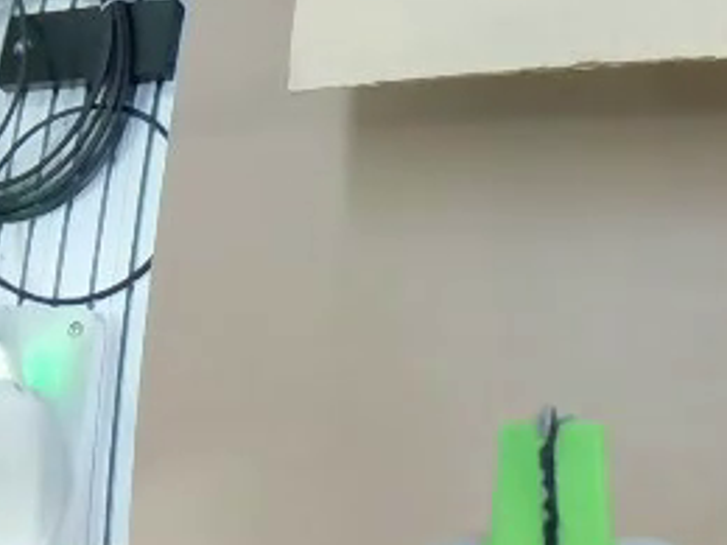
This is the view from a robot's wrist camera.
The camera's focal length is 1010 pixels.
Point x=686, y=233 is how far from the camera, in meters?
0.43 meters
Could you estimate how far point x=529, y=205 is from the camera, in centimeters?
45 centimeters
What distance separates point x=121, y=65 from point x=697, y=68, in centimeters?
42 centimeters
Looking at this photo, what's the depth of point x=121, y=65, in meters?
0.69 meters
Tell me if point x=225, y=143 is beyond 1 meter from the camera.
Nope
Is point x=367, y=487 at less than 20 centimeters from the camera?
Nope
